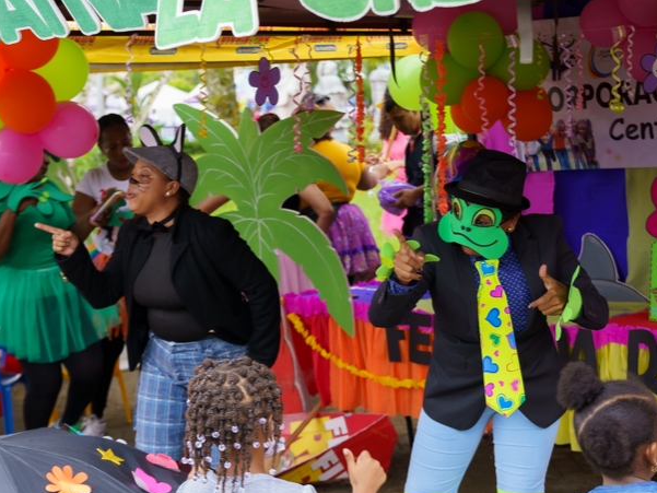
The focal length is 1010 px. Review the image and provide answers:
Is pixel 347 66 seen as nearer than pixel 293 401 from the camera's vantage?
No

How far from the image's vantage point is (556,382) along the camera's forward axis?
133 inches

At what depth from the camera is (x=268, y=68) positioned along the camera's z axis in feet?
15.0

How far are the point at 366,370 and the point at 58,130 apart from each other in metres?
1.96

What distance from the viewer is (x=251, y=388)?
228 centimetres

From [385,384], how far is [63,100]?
2.13 m

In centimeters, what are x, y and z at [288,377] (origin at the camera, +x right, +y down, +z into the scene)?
(-23, 74, 569)

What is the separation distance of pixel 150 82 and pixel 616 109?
1133cm

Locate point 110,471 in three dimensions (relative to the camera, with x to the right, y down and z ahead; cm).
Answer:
(-58, 60, 265)

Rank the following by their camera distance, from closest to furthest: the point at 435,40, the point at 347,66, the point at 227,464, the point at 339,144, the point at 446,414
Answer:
1. the point at 227,464
2. the point at 446,414
3. the point at 435,40
4. the point at 339,144
5. the point at 347,66

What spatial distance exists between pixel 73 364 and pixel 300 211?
156 centimetres

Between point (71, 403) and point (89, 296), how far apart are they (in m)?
1.70

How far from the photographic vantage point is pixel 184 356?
3.84m

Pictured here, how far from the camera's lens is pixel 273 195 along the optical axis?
16.8 feet

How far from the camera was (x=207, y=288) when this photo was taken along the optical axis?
3.84 metres

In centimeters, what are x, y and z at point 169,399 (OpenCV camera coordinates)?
(-61, 59, 384)

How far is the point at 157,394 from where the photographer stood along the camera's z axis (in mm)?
3852

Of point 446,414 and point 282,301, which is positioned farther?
point 282,301

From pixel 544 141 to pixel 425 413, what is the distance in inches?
95.1

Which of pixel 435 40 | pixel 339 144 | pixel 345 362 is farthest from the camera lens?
pixel 339 144

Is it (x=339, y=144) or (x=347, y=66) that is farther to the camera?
(x=347, y=66)

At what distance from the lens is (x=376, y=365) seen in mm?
5218

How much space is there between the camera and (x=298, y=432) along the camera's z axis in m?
5.08
